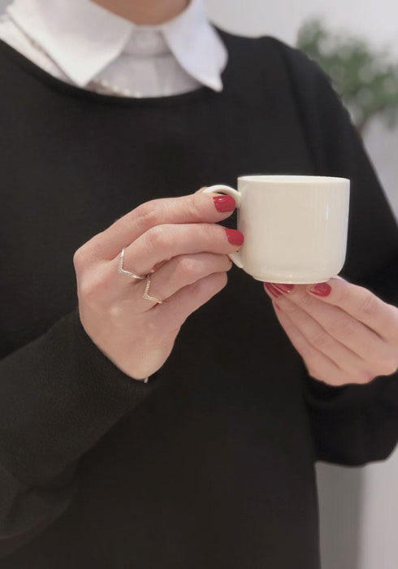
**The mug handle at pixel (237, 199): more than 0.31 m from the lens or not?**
yep

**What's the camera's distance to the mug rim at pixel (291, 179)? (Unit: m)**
0.579 m

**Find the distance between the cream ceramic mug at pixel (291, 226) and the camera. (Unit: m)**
0.583 m

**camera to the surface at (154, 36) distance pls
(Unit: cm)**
77.4 cm

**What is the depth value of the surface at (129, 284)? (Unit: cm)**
58.4 cm

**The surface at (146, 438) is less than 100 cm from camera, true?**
yep

